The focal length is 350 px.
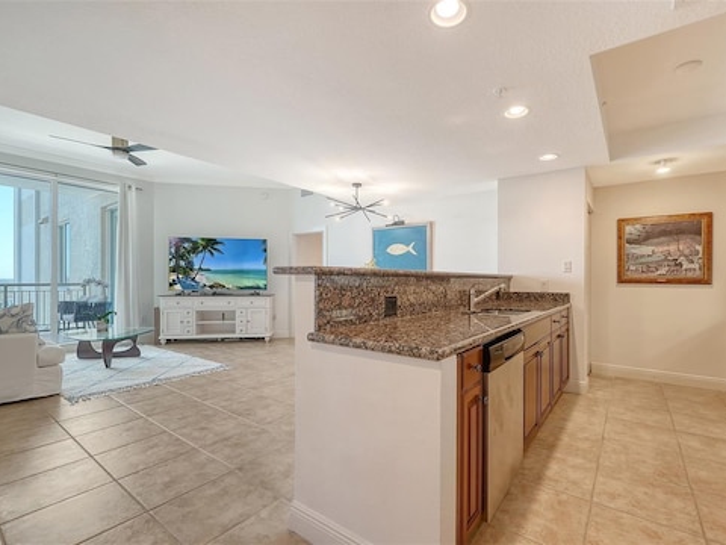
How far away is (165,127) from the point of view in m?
3.02

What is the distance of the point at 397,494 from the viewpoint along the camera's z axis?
1.32 metres

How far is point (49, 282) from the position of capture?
5664 millimetres

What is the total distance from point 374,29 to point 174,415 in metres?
3.20

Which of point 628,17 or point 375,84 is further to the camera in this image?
point 375,84

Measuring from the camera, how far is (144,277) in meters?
6.60

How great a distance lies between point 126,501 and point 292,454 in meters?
0.88

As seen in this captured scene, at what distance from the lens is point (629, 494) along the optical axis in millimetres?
1747

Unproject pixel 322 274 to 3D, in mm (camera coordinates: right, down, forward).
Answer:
(-168, 11, 1619)

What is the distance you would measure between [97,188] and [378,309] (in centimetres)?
632

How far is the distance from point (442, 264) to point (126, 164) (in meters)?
5.20

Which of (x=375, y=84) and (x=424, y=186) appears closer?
(x=375, y=84)

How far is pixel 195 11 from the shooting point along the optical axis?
65.5 inches

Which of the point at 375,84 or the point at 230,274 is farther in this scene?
the point at 230,274

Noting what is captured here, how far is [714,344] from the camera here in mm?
3281

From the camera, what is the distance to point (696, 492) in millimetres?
1721

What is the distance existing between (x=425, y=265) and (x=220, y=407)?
3526 millimetres

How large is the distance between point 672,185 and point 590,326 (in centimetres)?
181

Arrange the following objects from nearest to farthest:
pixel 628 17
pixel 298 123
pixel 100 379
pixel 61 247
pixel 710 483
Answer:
pixel 628 17, pixel 710 483, pixel 298 123, pixel 100 379, pixel 61 247

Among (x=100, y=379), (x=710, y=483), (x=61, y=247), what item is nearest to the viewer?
(x=710, y=483)

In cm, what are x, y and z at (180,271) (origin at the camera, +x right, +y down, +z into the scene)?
(-321, -1, 665)

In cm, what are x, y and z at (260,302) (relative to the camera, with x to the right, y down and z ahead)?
(-179, 54, 657)

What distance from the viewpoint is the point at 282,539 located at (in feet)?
5.29
